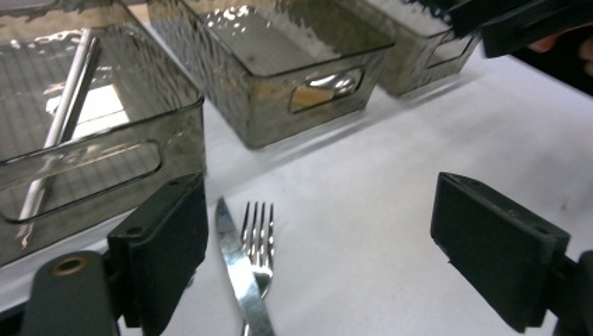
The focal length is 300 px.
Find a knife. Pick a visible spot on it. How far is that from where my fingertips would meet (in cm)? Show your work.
Where the fingertips would meet: at (322, 188), depth ≈ 11.4 cm
Knife: at (245, 289), depth ≈ 19.0 cm
Forward = object depth − fingertip depth = 19.0 − 11.4 = 7.6 cm
Right of the fingertips ≈ -4.1 cm
Down from the fingertips ≈ 6.8 cm
Distance = √(forward² + right² + down²) = √(7.6² + (-4.1)² + 6.8²) = 11.0 cm
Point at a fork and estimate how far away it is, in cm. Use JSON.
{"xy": [256, 231], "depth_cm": 21.9}
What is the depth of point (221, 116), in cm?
29.1
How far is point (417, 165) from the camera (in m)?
0.291
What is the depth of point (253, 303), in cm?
18.4
